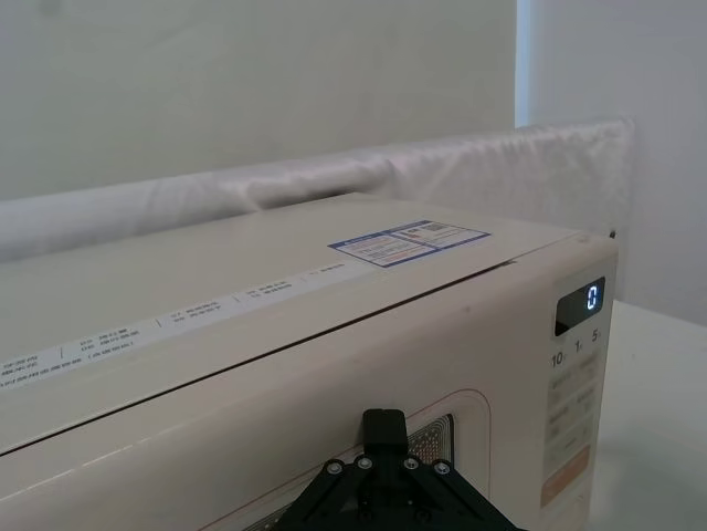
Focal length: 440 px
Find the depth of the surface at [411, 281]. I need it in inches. I'd estimate 8.8 inches.
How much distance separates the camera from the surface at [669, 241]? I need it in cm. 79.3 centimetres.
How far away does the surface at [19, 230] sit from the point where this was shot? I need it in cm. Close to 34.3 centimetres.
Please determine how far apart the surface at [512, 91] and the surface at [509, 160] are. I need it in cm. 24.8 centimetres
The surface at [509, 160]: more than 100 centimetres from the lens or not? no
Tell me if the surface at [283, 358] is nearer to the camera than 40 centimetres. yes
